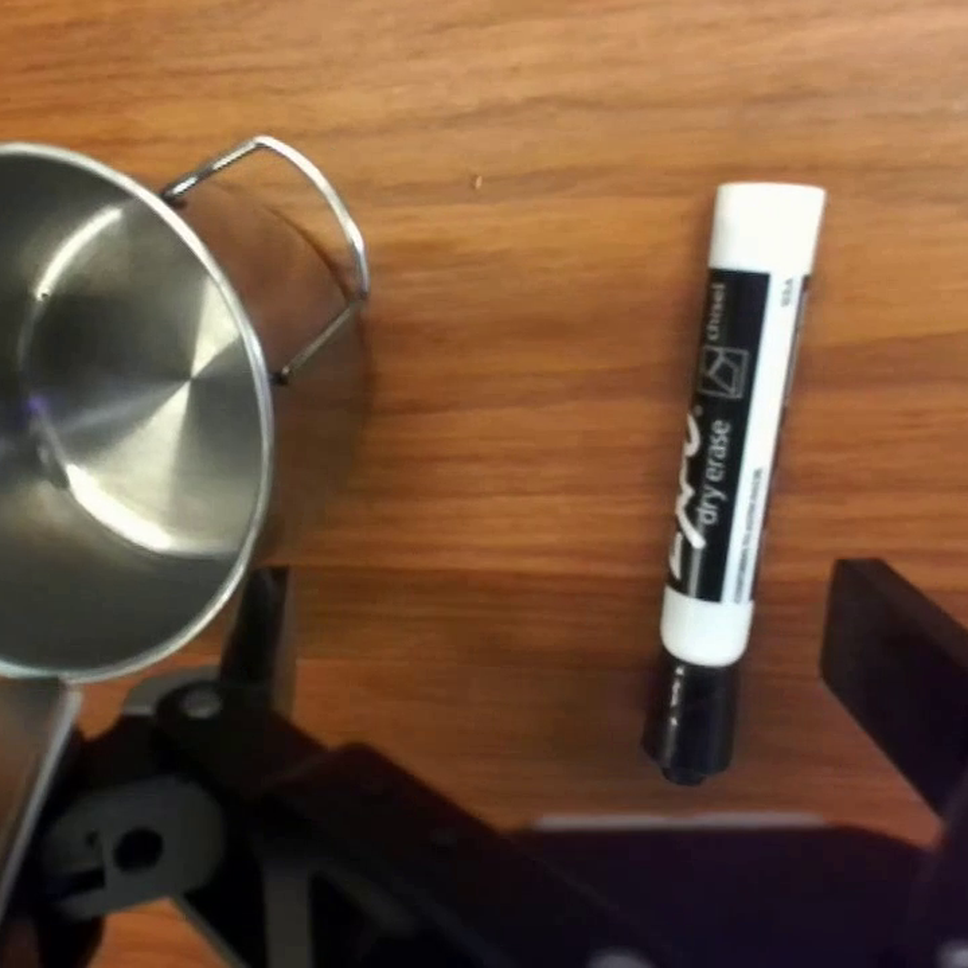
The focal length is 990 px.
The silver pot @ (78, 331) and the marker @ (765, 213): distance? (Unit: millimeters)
approx. 159 mm
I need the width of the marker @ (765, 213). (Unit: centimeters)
approx. 1.7 cm
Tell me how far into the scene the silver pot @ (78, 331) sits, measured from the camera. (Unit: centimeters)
approx. 24.4 cm
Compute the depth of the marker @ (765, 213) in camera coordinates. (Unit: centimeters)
approx. 18.2 cm
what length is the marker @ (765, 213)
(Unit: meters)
approx. 0.124 m
